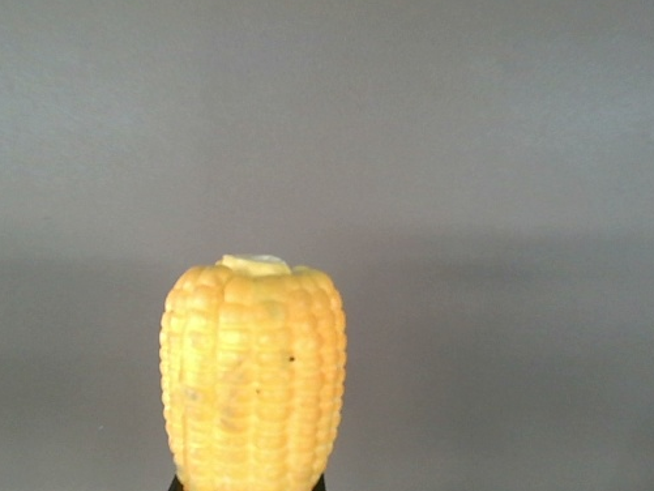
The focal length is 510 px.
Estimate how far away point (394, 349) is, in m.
0.334
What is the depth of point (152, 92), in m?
0.295
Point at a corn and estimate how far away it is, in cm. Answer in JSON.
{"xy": [253, 327], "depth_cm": 11.7}
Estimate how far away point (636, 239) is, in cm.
31.3
